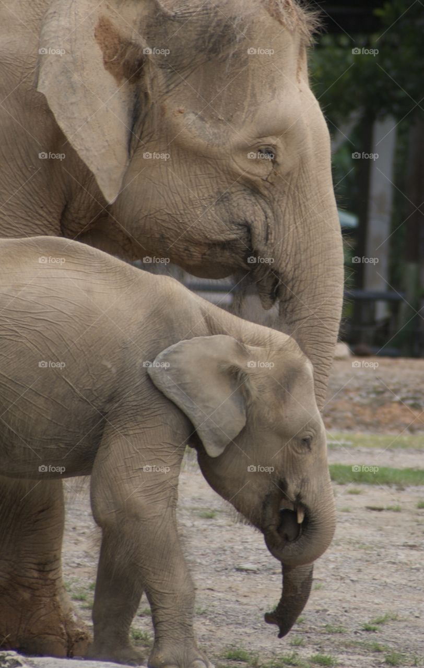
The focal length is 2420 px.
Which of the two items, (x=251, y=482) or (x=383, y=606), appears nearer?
(x=251, y=482)

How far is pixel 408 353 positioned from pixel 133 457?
21.4 metres

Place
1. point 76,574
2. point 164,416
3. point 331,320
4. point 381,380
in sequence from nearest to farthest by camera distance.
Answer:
point 164,416 < point 331,320 < point 76,574 < point 381,380

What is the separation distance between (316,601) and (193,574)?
60 centimetres

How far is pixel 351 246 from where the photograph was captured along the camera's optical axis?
923cm

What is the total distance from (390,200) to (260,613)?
84.6 ft

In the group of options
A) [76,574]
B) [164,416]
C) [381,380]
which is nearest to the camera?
[164,416]

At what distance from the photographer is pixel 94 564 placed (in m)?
10.0

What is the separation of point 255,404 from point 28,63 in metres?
1.74

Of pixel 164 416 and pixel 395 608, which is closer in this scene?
pixel 164 416

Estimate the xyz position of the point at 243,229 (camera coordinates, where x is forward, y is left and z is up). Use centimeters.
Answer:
(831, -11, 36)

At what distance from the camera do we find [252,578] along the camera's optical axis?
9672 millimetres

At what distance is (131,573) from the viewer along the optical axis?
6.90 meters

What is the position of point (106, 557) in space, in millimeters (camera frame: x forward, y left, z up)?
(6996, 306, -647)

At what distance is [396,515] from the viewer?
12.2m

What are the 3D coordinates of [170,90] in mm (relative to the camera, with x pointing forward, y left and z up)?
(8336, 143, 841)

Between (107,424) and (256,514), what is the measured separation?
2.10 ft

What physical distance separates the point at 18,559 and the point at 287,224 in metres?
1.52

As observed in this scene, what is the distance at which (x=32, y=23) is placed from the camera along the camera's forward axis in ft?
27.6

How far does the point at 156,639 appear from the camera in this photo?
6746 mm

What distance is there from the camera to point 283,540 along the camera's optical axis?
739 centimetres

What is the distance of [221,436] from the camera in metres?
7.00

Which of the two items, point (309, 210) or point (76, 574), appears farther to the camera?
point (76, 574)
